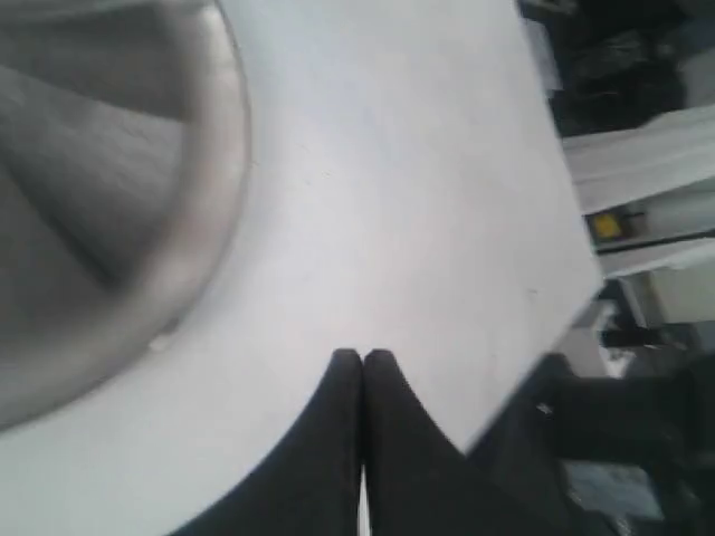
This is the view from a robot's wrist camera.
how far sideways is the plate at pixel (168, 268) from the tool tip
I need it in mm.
Left: 80 millimetres.
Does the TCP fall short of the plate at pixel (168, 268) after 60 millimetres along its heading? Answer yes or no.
Yes.
